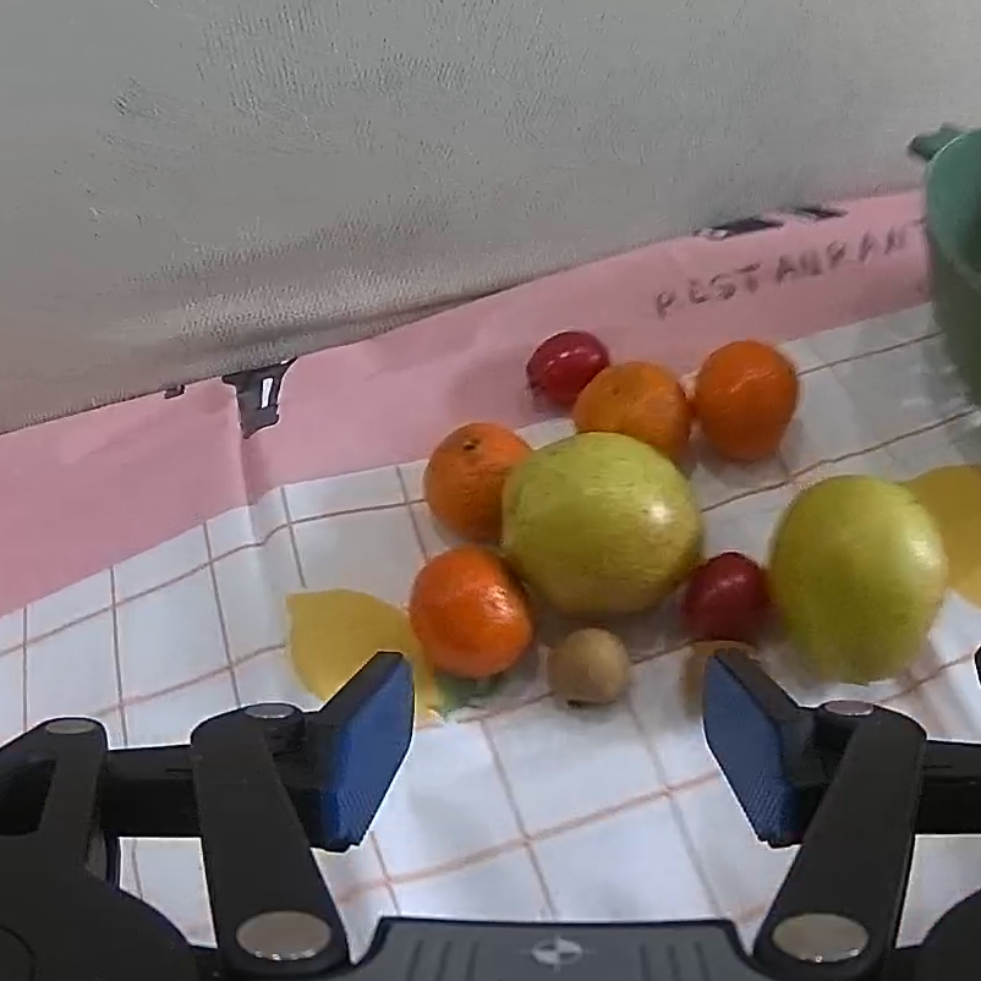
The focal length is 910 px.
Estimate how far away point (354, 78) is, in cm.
41.0
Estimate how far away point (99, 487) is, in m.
0.390
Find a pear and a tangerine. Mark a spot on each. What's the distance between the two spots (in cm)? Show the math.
Pear: pixel (601, 516), depth ≈ 29.3 cm
Tangerine: pixel (465, 606), depth ≈ 29.1 cm
Offset across the image ≈ 5.3 cm
Depth offset = 29.3 − 29.1 = 0.2 cm
Straight-line distance = √(offset across the image² + depth offset²) = √(5.3² + 0.2²) = 5.3 cm
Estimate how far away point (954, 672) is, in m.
0.297
